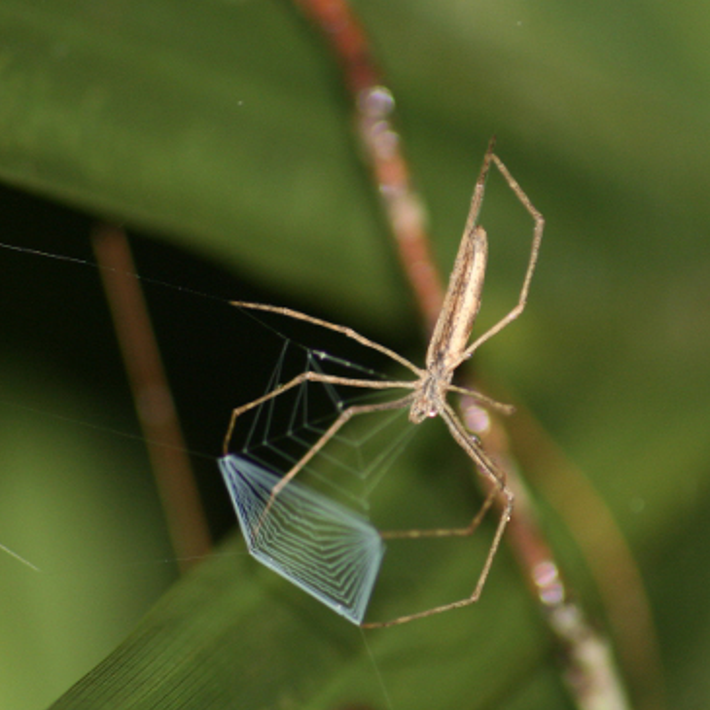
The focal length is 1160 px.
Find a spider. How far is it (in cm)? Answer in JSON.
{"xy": [430, 378], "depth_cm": 12.8}
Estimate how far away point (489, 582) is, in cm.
10.6
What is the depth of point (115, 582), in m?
0.118
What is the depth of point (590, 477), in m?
0.112
